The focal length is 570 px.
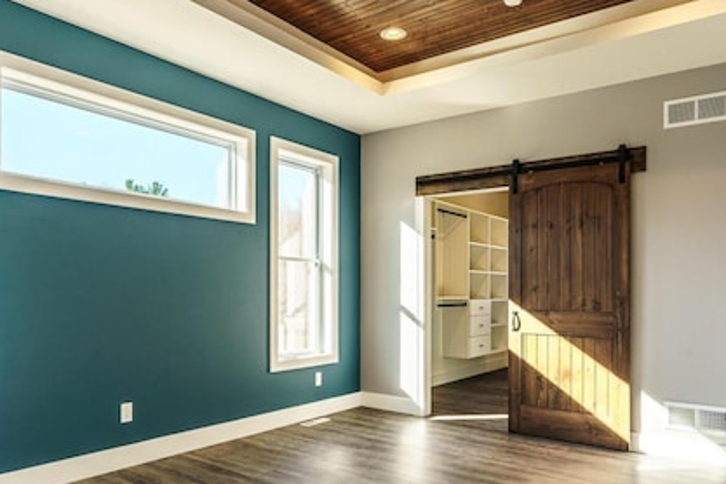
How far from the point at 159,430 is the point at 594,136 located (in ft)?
13.6

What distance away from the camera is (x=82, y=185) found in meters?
3.71

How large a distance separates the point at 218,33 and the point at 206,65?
594 millimetres

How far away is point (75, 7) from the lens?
3.49 m

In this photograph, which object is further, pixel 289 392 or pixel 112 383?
pixel 289 392

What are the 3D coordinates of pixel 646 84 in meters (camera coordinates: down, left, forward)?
(-1.22, -2.21, 4.59)

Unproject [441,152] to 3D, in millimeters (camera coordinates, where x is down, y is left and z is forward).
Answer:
(-867, -760, 5650)

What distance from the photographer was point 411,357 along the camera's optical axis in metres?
5.74

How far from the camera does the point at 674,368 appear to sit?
14.2 feet

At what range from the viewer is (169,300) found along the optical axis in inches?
166

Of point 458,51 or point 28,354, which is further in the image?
point 458,51

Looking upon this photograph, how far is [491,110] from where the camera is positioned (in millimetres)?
5356

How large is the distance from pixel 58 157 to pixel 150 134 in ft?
2.56

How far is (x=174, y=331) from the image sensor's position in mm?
4243

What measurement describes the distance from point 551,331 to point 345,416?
212cm

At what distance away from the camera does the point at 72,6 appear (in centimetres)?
347

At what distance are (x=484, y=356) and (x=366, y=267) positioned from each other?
122 inches

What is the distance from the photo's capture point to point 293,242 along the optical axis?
18.3ft

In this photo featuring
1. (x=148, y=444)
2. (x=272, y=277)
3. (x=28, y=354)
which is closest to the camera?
(x=28, y=354)

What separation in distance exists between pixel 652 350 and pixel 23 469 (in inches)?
176

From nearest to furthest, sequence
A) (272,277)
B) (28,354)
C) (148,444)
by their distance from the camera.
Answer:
(28,354), (148,444), (272,277)

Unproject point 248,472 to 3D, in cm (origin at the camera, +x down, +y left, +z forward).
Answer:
(158, 78, 375)

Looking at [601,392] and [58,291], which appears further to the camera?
[601,392]
